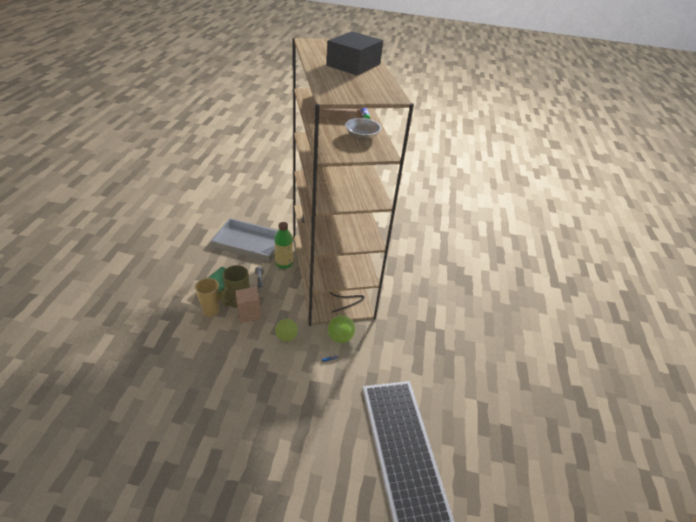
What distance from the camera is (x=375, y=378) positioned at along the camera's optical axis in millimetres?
1266

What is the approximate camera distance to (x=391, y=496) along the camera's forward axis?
3.363 feet

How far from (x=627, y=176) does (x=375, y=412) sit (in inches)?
71.71

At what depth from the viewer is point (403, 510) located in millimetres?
1002

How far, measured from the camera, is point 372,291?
151.1 cm

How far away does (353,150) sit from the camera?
3.548 ft

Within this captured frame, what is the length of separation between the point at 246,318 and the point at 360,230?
42.6cm

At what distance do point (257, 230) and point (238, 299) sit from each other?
0.422 meters

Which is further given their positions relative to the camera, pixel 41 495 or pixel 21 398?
pixel 21 398

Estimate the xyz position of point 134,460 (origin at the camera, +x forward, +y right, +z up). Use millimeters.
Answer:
(1053, -484, -452)

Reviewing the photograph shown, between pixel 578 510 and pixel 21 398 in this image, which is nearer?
pixel 578 510

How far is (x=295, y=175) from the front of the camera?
1481 millimetres

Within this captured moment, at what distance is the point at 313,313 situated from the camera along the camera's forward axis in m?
1.409

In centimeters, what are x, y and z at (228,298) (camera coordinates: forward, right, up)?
(140.0, -36.0, -11.4)

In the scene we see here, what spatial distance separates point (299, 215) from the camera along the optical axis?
1549 mm

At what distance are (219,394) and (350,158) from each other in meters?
0.679

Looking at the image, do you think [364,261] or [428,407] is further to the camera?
[364,261]
